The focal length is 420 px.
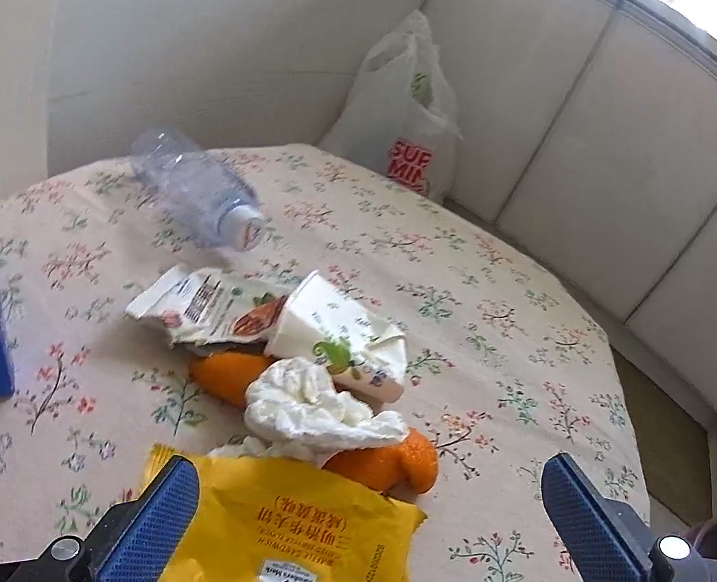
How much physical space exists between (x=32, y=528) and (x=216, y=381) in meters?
0.13

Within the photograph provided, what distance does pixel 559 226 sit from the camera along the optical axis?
893mm

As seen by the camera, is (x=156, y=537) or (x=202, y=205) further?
(x=202, y=205)

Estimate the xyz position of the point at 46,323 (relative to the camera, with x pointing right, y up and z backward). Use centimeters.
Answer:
(-19.7, -1.3, -21.4)

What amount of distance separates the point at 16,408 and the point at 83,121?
416mm

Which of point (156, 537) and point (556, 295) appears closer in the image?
point (156, 537)

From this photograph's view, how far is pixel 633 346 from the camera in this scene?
0.89 meters

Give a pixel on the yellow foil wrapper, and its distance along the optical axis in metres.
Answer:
[298,554], 0.145 metres

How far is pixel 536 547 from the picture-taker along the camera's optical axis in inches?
8.10

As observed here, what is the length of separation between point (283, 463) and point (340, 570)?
0.05 metres

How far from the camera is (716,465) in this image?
697 millimetres

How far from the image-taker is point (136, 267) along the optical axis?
0.905ft

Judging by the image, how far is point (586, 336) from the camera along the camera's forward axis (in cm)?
41.5

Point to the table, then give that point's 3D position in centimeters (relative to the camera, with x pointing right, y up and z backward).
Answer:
(510, 335), at (13.6, -3.8, -36.1)

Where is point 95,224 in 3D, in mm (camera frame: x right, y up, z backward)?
(-213, 60, -293)

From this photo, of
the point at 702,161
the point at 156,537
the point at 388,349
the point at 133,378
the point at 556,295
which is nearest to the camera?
the point at 156,537

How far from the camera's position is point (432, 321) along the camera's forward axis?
33.7 cm

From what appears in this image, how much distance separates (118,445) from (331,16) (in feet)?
2.52

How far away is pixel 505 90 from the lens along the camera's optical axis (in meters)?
0.83
